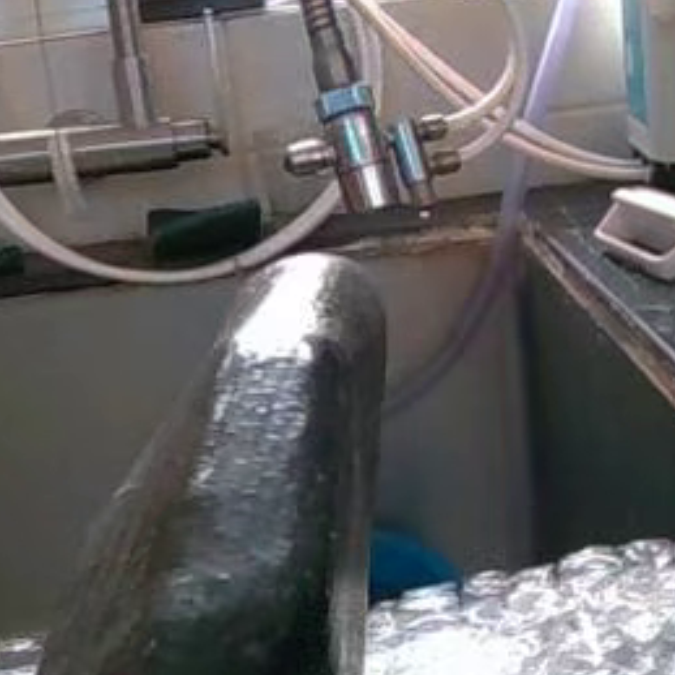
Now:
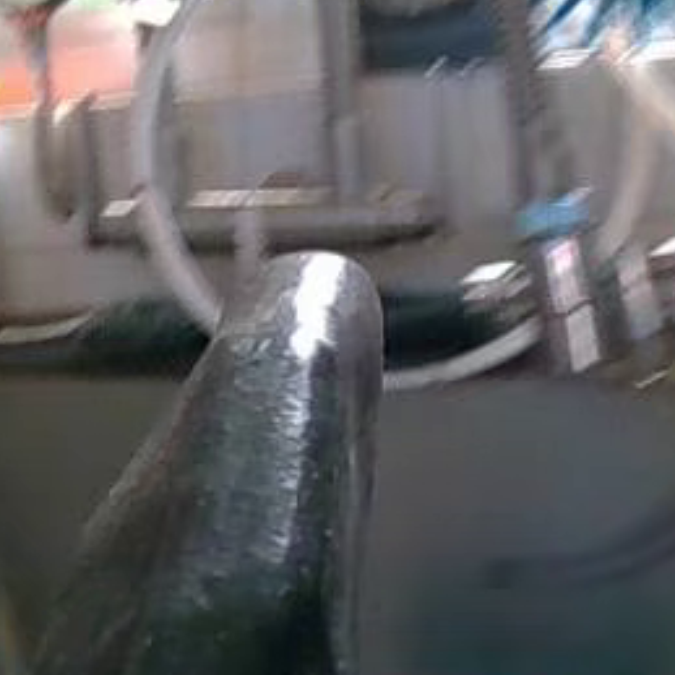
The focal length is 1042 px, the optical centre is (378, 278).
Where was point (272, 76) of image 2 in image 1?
[51, 26]
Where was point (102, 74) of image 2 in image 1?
out of view
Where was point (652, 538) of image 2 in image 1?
[412, 377]
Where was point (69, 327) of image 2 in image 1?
out of view
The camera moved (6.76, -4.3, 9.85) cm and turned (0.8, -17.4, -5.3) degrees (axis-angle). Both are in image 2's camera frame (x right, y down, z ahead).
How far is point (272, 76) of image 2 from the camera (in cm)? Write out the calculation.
Match in image 1: (51, 26)
Lens distortion: small
With the camera's turn undone = (51, 26) rotated by (-0.8, 17.4, 5.3) degrees = (400, 38)
Disparity in x = 400 − 272 = 128 px
Pixels from centre = 400 − 378 = 22 px
Depth = (focal length × move right − pixels from centre × move ahead) / disparity = (1042 × 6.76 − 22 × 9.85) / 128 = (7043.92 − 216.7) / 128 = 6827.22 / 128 = 53.3 cm
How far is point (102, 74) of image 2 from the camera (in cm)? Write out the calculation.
Match in image 1: out of view, so can't triangulate
Depth by eye ≈ 55.3 cm
